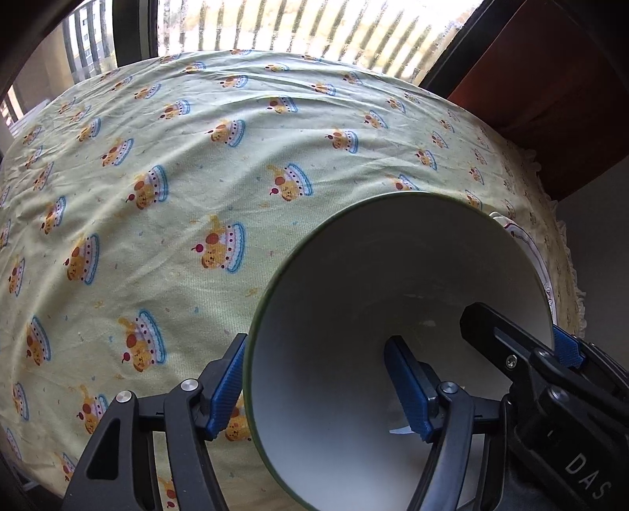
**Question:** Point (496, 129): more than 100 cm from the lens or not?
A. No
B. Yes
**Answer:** A.

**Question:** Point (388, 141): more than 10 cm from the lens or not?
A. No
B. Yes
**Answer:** B.

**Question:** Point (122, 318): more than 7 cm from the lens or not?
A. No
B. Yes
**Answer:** B.

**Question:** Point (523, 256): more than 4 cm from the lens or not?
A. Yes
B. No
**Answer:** A.

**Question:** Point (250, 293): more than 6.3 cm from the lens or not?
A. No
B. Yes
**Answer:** B.

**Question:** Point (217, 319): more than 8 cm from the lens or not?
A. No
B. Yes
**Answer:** B.

